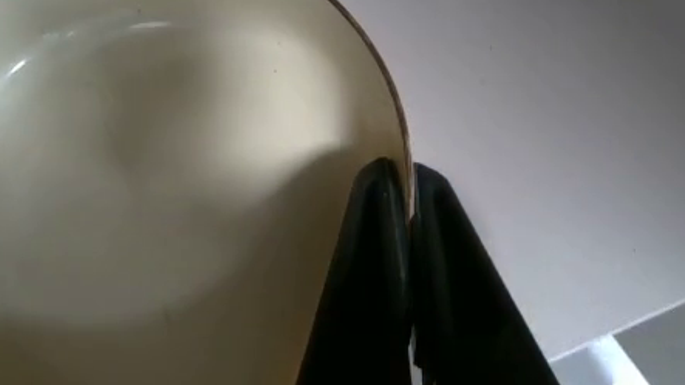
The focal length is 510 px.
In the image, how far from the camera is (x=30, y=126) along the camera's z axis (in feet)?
0.615

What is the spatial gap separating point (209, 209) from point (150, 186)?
0.080 ft

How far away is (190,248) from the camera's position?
17.4 centimetres

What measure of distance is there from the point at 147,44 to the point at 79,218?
6.6 cm

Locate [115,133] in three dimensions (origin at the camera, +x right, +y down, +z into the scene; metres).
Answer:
(-0.080, -0.021, 0.182)

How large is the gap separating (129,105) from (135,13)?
3.2 cm

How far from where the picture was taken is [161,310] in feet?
0.563

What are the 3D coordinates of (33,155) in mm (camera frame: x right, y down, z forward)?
(-112, -13, 187)

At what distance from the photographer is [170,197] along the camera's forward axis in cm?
18.1

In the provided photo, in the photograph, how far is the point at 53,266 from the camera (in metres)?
0.181

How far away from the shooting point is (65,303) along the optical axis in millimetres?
177

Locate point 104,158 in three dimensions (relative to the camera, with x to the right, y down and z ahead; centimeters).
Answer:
(-8.4, -1.2, 18.2)

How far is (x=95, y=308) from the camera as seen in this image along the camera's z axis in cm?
17.5

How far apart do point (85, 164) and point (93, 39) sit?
4.6 cm

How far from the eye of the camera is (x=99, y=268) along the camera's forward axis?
177 millimetres

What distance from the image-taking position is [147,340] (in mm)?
171
